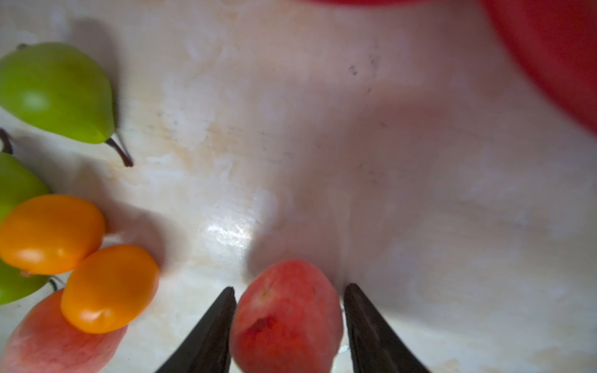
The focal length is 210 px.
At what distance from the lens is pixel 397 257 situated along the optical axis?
0.09 metres

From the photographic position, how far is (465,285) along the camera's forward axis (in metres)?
0.09

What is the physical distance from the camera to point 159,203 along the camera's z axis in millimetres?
102

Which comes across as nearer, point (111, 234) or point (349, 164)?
point (349, 164)

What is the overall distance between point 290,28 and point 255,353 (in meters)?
0.10

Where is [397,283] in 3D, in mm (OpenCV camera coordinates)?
(48, 44, 94)

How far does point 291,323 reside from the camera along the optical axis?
0.07 meters

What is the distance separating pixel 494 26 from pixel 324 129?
6.4 centimetres

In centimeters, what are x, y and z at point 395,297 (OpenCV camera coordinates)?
(4.8, 5.1, 9.5)

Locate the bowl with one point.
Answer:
[549,48]

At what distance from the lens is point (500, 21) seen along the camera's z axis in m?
0.07

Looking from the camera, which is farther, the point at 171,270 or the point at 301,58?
the point at 171,270

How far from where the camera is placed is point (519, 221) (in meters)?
0.08

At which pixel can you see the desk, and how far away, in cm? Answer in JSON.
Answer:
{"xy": [323, 129], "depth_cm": 8.4}

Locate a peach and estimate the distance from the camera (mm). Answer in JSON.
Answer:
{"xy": [284, 320], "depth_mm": 68}

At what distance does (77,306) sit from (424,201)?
0.472ft

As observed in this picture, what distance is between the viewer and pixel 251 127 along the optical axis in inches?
3.46

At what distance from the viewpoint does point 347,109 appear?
81mm

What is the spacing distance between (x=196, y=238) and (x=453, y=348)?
0.13 meters
